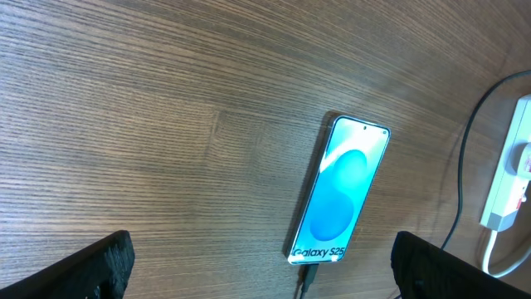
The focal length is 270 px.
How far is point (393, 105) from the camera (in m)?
0.254
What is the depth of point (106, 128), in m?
0.158
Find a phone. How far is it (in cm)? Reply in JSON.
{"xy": [357, 138], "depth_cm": 23.4}
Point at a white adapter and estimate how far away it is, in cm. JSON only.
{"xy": [506, 198], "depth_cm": 38.2}
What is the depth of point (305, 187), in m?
0.239
